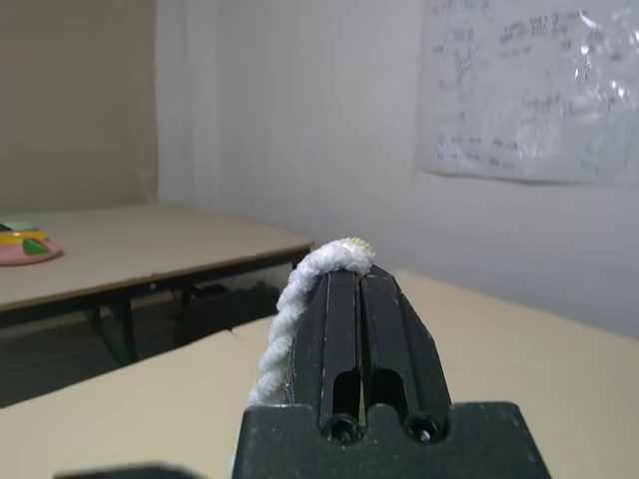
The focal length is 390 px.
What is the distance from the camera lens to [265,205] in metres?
2.039

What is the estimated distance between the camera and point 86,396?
562 millimetres

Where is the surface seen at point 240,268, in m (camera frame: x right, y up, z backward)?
(-0.237, -0.089, -1.248)

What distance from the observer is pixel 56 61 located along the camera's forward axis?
72.35 inches

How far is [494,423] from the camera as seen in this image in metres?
0.066

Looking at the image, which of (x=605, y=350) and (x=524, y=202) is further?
(x=524, y=202)

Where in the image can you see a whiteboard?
[528,89]

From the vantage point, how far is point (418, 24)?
128.4cm

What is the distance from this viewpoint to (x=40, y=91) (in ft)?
5.962

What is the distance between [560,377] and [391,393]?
722mm

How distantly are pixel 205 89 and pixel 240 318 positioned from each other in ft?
4.264

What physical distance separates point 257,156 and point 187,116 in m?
0.597

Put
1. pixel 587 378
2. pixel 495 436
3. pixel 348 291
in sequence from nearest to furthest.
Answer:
pixel 495 436 < pixel 348 291 < pixel 587 378

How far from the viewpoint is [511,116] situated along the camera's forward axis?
112.9 cm

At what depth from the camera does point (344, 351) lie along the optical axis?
0.277 feet

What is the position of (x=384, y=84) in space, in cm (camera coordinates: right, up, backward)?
(24.8, 56.2, -141.2)

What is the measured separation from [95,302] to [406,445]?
3.513ft

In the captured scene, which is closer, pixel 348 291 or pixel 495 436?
pixel 495 436
